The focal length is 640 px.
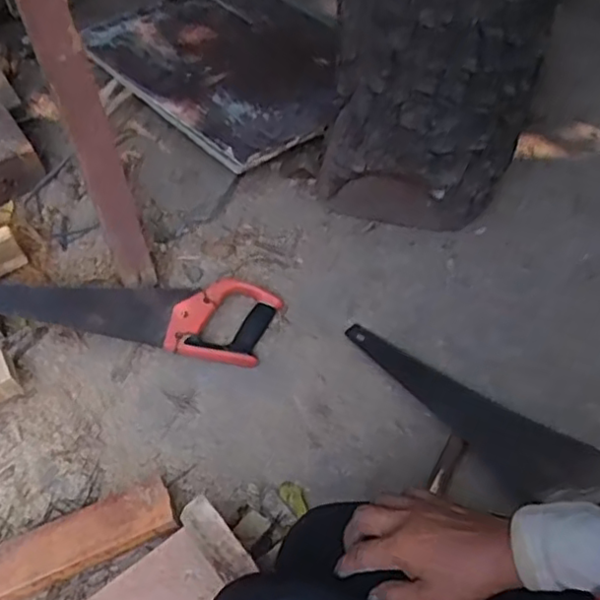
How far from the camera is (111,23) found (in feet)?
4.146

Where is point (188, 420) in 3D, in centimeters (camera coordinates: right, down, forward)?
(-15.1, 16.4, 85.2)

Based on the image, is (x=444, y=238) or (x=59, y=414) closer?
(x=59, y=414)

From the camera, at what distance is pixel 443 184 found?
2.973 ft

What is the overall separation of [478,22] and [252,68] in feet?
1.796

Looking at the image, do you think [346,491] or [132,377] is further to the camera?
[132,377]

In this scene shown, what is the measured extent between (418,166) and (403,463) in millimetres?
400

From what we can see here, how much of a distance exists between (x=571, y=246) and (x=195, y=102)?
0.654 meters

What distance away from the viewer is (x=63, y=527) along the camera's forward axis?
0.722 m

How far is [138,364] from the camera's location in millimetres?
904

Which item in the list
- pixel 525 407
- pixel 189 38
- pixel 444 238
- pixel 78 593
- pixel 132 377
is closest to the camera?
pixel 78 593

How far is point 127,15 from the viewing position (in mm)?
1273

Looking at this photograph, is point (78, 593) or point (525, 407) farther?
point (525, 407)

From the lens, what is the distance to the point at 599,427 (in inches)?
31.08

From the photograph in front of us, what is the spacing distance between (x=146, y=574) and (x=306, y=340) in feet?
1.257

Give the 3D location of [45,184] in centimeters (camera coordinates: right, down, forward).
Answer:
(-43.9, -19.6, 112.2)

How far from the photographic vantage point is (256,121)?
1.096 metres

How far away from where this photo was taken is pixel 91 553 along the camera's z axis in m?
0.713

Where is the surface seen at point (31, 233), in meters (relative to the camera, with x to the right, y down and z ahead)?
(-0.430, -0.103, 1.031)

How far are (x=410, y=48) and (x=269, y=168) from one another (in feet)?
1.183

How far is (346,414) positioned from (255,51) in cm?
71.4

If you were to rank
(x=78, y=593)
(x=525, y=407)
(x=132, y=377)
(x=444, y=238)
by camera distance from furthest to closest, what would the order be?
(x=444, y=238) → (x=132, y=377) → (x=525, y=407) → (x=78, y=593)

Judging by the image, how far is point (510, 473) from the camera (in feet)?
2.460
